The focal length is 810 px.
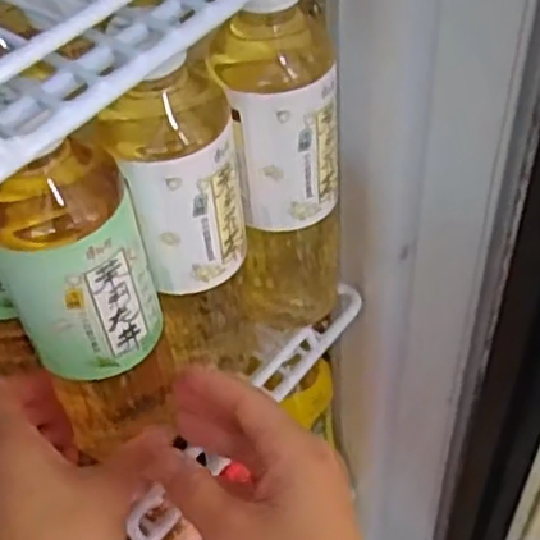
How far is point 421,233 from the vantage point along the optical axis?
0.450 metres

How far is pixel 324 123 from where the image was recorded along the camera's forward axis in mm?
384

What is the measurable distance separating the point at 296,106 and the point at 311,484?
0.165 meters

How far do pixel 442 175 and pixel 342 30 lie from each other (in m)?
0.088

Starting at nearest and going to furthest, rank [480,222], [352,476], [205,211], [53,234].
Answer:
[53,234] < [205,211] < [480,222] < [352,476]

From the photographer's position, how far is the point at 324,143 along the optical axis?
0.394 metres

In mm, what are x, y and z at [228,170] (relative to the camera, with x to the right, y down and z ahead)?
(-18, -44, 360)

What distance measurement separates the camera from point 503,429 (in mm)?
508

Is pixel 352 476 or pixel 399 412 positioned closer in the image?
pixel 399 412

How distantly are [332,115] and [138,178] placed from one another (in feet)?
0.330

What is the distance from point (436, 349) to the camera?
0.512 meters

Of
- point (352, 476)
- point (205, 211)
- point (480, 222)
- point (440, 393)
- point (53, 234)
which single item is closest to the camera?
point (53, 234)

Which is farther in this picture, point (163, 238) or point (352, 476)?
point (352, 476)

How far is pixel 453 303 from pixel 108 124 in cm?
23.7

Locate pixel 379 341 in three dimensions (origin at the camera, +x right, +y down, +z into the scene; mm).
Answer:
(72, 46, 537)

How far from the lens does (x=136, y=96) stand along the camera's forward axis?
334 millimetres

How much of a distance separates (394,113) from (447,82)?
0.115 ft

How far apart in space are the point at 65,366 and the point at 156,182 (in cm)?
9.4

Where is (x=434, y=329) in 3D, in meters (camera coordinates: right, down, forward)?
(0.100, 0.036, 0.499)

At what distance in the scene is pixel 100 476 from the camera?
37.1cm

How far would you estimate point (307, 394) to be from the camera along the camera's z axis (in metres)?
0.589

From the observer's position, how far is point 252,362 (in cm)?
48.1
